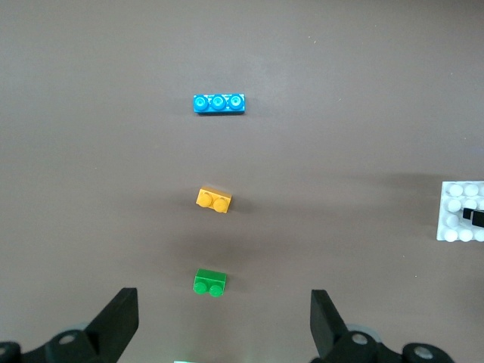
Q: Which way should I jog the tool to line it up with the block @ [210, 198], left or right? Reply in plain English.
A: Relative to my fingers, the block @ [210, 198] is on my left.
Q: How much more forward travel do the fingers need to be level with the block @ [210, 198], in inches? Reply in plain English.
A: In the gripper's forward direction, the gap from the tips to the block @ [210, 198] measures 15.6in.
